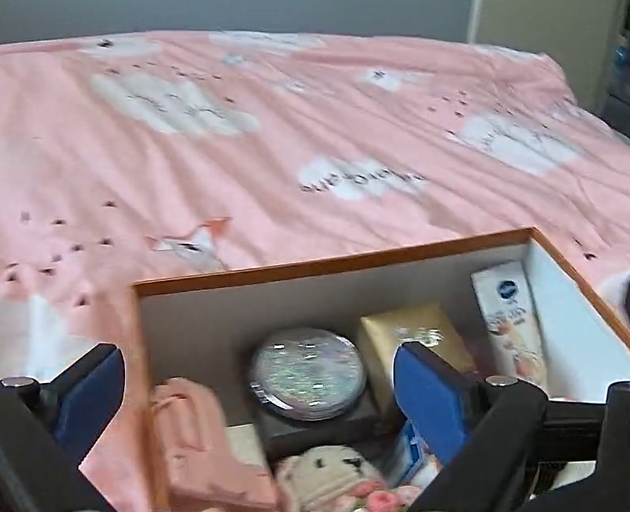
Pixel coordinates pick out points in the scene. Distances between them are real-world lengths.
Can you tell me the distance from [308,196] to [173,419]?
1.315 feet

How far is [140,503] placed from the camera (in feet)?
1.123

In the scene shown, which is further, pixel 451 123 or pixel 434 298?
pixel 451 123

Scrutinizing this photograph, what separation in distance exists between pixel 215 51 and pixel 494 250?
3.065 feet

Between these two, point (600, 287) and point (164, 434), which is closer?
point (164, 434)

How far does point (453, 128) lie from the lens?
3.121ft

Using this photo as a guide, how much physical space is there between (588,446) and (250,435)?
30.3 centimetres

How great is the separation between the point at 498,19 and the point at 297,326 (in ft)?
7.019

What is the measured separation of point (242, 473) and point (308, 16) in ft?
6.778

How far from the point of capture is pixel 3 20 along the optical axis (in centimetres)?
182.4

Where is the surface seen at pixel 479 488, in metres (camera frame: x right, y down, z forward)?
(0.022, 0.031, 0.072)

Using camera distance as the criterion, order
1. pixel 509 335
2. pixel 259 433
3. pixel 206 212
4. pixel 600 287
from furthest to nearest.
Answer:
pixel 206 212 → pixel 600 287 → pixel 509 335 → pixel 259 433

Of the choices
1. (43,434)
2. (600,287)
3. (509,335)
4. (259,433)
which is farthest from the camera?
(600,287)

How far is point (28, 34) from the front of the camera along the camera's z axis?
6.157 ft

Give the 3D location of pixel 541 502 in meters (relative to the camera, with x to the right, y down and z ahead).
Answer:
(0.029, 0.031, 0.066)

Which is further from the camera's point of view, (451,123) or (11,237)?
(451,123)

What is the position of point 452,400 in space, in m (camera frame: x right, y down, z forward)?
(0.027, 0.028, 0.111)

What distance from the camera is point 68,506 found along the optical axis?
0.064 m

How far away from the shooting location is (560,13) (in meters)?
2.211

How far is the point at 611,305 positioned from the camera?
497mm

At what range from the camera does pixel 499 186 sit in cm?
75.2

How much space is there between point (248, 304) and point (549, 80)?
113.2 centimetres

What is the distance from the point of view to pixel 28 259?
51.8cm
